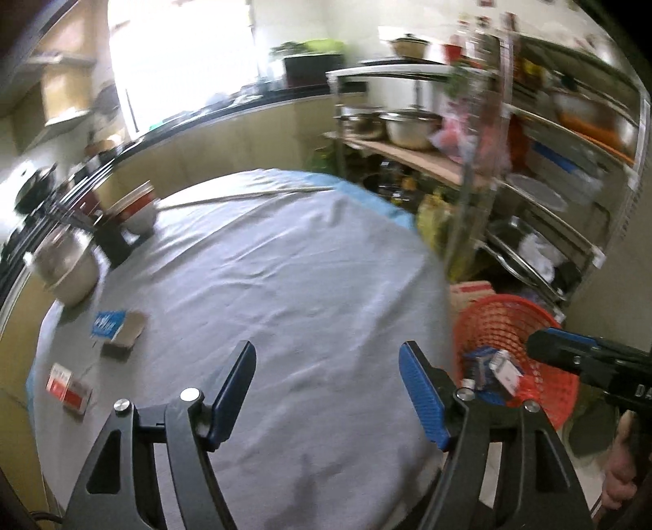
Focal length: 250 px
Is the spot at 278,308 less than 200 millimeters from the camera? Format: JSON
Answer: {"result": false}
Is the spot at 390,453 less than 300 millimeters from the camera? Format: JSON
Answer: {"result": true}
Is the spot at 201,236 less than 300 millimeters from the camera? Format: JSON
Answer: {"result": false}
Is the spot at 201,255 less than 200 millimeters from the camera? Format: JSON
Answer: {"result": false}
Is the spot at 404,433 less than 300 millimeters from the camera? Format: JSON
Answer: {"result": true}
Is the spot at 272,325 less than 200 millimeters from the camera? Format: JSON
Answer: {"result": false}
